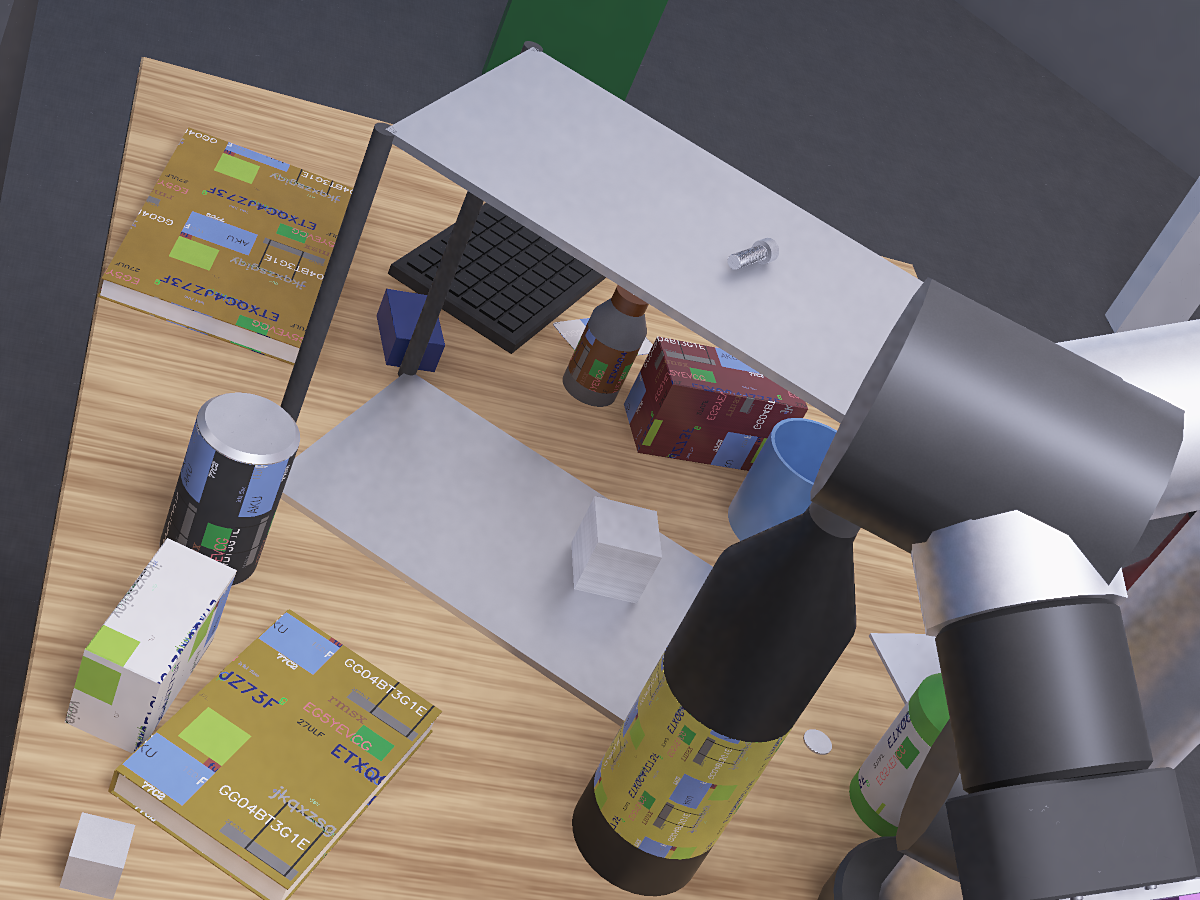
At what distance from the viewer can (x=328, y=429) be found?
1.320 meters

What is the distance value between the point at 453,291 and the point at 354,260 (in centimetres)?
9.1

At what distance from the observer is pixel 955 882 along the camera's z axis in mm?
1051

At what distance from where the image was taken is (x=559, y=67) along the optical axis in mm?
1213

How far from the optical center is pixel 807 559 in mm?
951

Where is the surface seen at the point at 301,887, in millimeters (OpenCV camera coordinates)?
(-173, 253, 1011)

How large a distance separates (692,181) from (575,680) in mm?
350

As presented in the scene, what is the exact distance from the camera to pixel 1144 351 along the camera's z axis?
2.365 feet

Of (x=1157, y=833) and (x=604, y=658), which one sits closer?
(x=1157, y=833)

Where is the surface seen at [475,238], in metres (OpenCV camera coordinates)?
(-0.111, -0.189, 1.565)

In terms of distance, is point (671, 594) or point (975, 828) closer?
point (975, 828)

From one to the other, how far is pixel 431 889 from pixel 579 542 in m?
0.328

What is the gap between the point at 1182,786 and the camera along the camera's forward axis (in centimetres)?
253.4

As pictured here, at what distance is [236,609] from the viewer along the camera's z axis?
1152 mm

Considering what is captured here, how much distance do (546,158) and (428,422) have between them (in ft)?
1.029

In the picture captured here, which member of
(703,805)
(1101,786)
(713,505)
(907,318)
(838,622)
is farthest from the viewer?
(713,505)

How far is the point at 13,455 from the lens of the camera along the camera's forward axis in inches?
85.66
